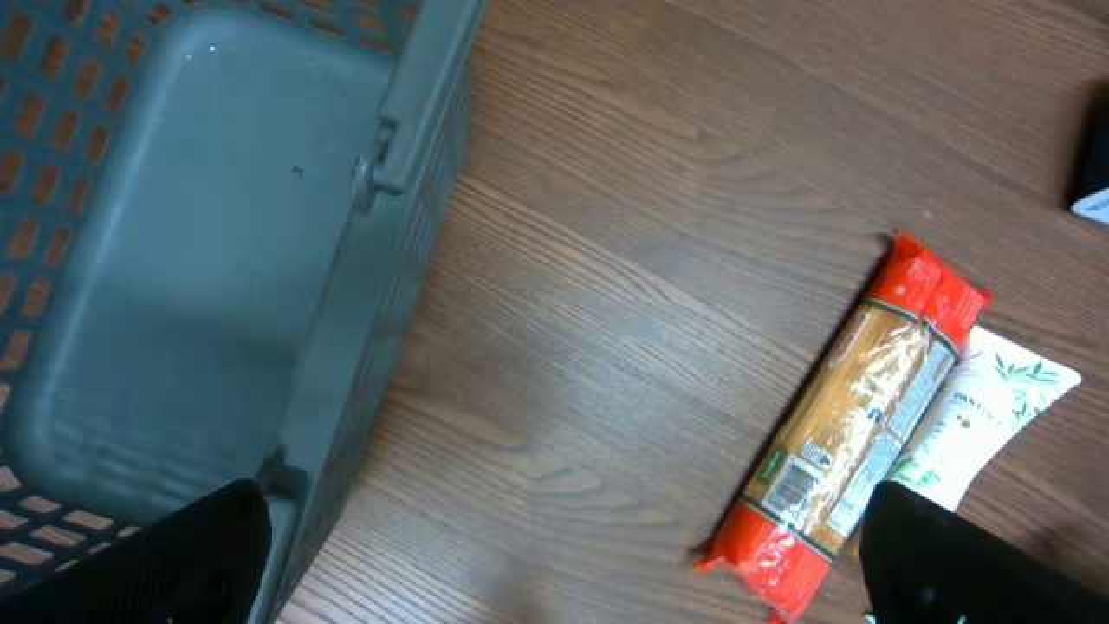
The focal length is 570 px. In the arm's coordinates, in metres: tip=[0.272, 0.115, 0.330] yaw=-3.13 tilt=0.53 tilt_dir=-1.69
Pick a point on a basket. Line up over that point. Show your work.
Basket: at (233, 132)
Going straight down, the gripper lands at: (520, 389)
Error right in the image ≈ -0.217 m
Error up in the image ≈ 0.190 m
Image right, in the arm's axes = (cos(yaw), sin(yaw)) = (cos(-3.13), sin(-3.13)) = (-1.000, -0.012)
Image up, in the arm's axes = (-sin(yaw), cos(yaw)) = (0.012, -1.000)
Move = error right · image right + error up · image up = -0.217 · (-1.000, -0.012) + 0.190 · (0.012, -1.000) = (0.219, -0.187) m
New position = tip + move = (0.272, 0.115) + (0.219, -0.187) = (0.491, -0.072) m
Distance to move = √(0.219² + (-0.187)²) = 0.288 m
Lined up already (within 0.02 m)? 0.288 ≥ 0.02, so no
